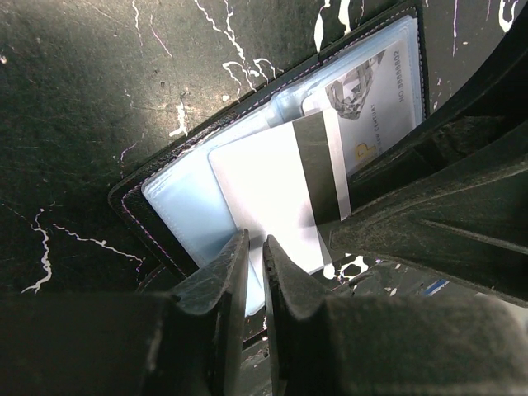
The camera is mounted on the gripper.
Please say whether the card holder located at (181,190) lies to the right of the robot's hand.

no

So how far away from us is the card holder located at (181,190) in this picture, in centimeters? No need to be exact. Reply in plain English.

Around 13 cm.

